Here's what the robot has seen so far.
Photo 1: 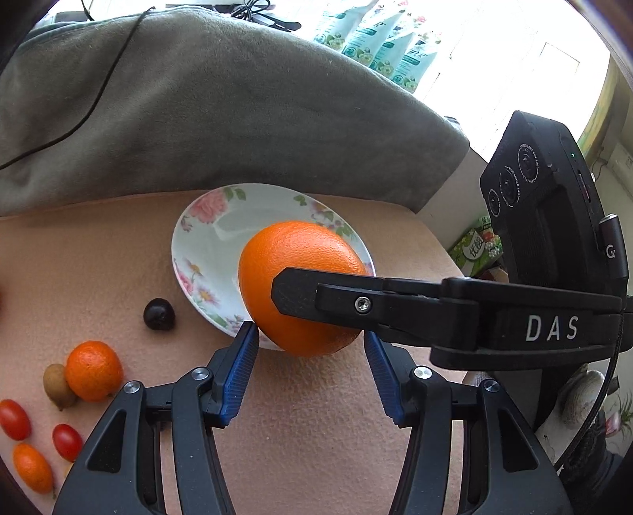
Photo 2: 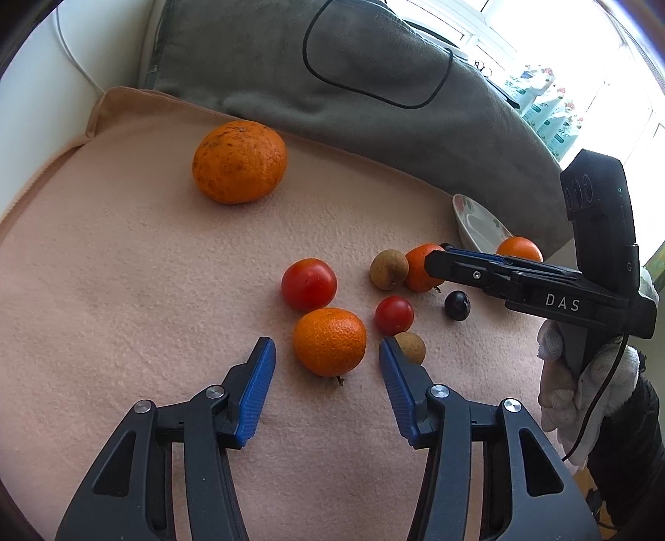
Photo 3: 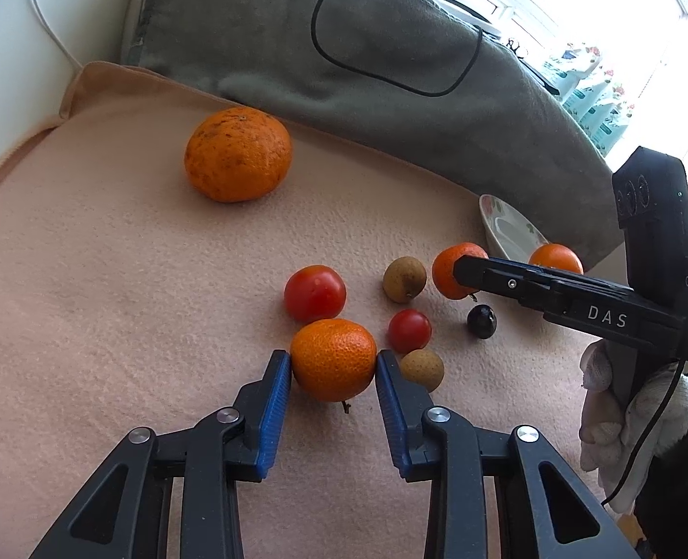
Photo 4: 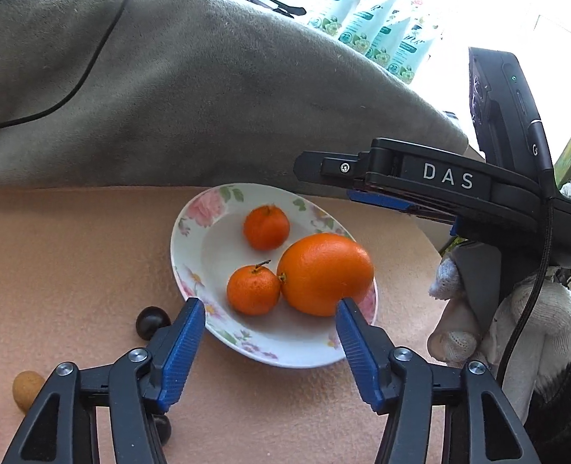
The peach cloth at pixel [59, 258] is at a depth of 14 centimeters.
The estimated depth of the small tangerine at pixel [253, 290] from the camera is 17 centimeters.
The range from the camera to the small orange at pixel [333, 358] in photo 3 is 11 centimeters.
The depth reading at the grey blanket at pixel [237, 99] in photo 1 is 16 centimeters.
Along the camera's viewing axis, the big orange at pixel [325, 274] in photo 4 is 18 centimeters out.
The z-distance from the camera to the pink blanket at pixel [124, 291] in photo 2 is 11 centimeters.
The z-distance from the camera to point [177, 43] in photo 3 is 20 centimeters.
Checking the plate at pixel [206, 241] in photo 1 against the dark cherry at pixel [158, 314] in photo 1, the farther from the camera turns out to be the plate.
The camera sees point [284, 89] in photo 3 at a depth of 25 centimeters.
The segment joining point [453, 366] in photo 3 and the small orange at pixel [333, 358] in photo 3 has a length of 11 centimeters.
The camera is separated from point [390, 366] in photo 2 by 9 centimeters.
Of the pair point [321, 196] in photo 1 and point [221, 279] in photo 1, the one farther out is point [321, 196] in photo 1.
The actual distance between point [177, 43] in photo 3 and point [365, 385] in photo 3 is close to 34 centimeters.
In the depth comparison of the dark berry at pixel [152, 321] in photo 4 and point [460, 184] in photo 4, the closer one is point [460, 184] in photo 4.
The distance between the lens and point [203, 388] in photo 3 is 11 centimeters.
